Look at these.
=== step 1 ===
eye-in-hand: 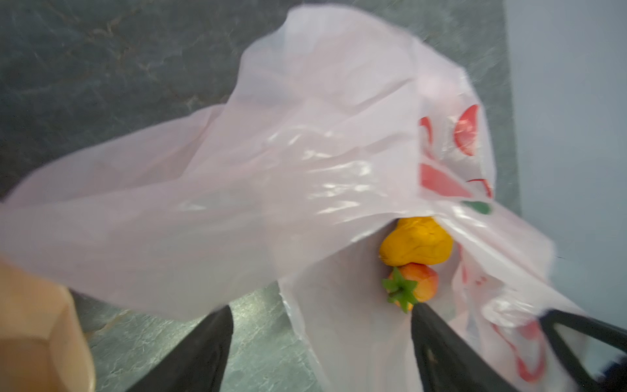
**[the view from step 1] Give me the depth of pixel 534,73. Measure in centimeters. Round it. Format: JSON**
{"answer_cm": 40}

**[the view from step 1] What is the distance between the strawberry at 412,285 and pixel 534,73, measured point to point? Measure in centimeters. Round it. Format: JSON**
{"answer_cm": 44}

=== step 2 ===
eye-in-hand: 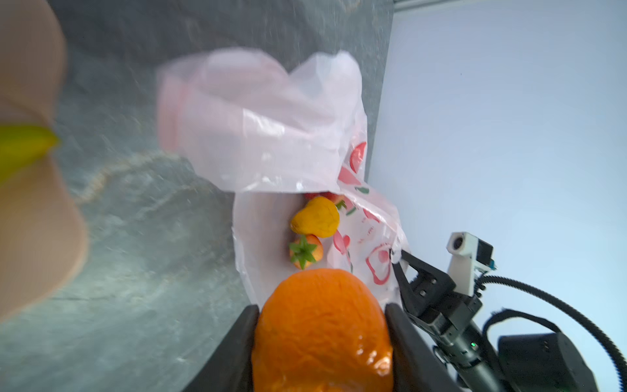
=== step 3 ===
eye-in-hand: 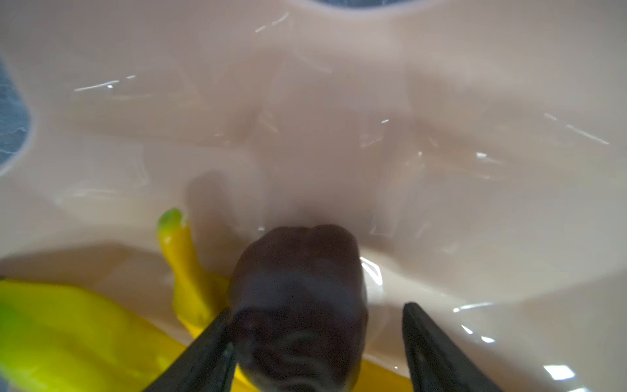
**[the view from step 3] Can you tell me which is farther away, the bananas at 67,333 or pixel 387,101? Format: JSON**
{"answer": "bananas at 67,333"}

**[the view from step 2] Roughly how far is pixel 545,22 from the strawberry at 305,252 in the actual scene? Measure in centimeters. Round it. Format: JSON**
{"answer_cm": 70}

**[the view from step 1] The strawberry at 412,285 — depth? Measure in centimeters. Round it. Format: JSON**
{"answer_cm": 25}

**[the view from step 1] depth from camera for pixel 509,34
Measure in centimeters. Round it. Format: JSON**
{"answer_cm": 41}

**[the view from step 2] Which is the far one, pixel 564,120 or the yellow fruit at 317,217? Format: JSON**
{"answer": "pixel 564,120"}

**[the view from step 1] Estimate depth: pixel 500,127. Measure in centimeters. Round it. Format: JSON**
{"answer_cm": 41}

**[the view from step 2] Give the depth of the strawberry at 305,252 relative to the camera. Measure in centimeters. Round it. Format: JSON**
{"answer_cm": 34}

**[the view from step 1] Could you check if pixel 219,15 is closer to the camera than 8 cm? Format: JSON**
{"answer": false}

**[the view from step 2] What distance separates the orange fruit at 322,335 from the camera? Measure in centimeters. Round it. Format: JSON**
{"answer_cm": 7}

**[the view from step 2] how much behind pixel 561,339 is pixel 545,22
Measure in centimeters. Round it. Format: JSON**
{"answer_cm": 27}

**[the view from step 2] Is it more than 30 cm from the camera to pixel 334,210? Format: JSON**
{"answer": true}

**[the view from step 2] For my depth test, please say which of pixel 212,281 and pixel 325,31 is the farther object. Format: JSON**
{"answer": "pixel 325,31"}

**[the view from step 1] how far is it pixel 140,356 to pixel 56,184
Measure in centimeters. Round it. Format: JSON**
{"answer_cm": 14}

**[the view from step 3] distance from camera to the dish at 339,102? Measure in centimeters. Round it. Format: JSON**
{"answer_cm": 7}

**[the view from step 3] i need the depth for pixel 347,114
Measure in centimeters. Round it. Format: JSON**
{"answer_cm": 7}

